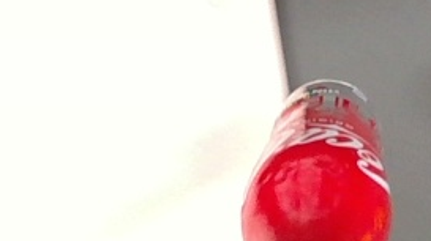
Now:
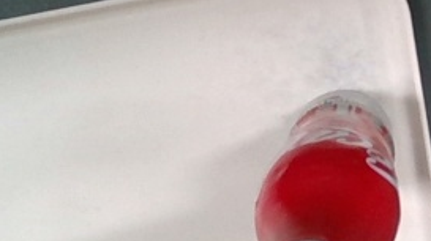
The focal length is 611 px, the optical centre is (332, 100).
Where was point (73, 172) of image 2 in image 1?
[27, 69]
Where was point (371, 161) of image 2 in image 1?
moved
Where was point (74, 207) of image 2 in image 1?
[28, 95]
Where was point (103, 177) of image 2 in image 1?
[49, 73]
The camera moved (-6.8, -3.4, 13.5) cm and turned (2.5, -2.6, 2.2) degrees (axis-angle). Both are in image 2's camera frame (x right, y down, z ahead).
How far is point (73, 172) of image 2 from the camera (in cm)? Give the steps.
Match in image 1: (27, 69)
Lens distortion: small
Without the rotation = (27, 69) rotated by (-2.5, 2.6, -2.2) degrees = (61, 107)
Disparity in y = 107 - 172 = -65 px
Pixels from centre = 107 - 100 = 7 px
Depth = (focal length * move down - pixels from centre * move ahead) / disparity = (611 * (-3.4) - 7 * 13.5) / (-65) = (-2077.4 - 94.5) / (-65) = -2171.9 / (-65) = 33.4 cm
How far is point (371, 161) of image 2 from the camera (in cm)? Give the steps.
Match in image 1: it moved, so can't triangulate
Depth by eye ~ 20.8 cm
